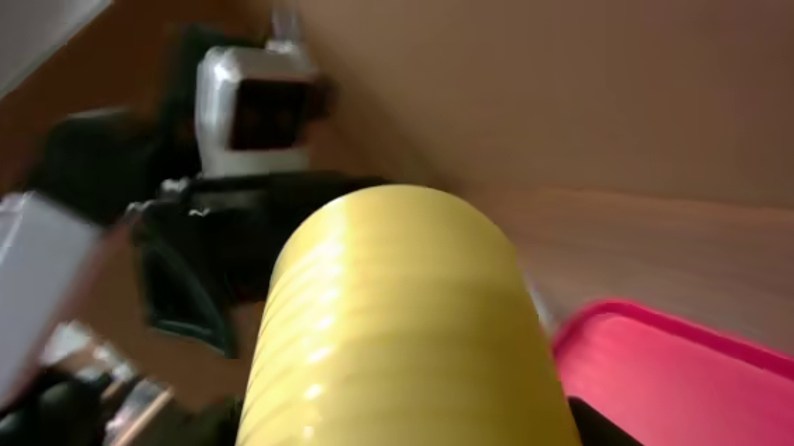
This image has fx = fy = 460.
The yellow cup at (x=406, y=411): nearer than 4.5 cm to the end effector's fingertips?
yes

